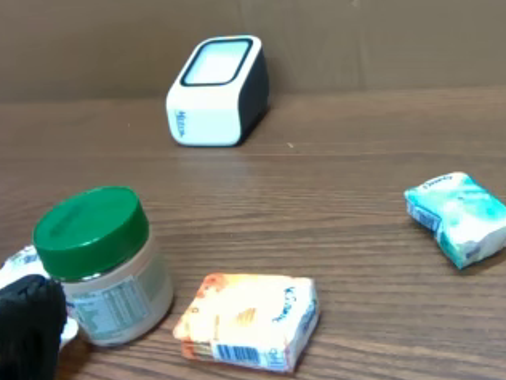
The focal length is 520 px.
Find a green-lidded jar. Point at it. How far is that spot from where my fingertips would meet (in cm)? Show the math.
Where the fingertips would meet: at (329, 304), depth ≈ 9.5 cm
Green-lidded jar: at (95, 242), depth ≈ 30.5 cm
Forward = object depth - fingertip depth = 30.5 - 9.5 = 21.0 cm
Right of the fingertips ≈ -13.8 cm
Down from the fingertips ≈ 4.1 cm
Distance = sqrt(forward^2 + right^2 + down^2) = sqrt(21.0^2 + (-13.8)^2 + 4.1^2) = 25.5 cm
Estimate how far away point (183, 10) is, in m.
0.691
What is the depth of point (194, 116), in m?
0.566
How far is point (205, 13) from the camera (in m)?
0.682
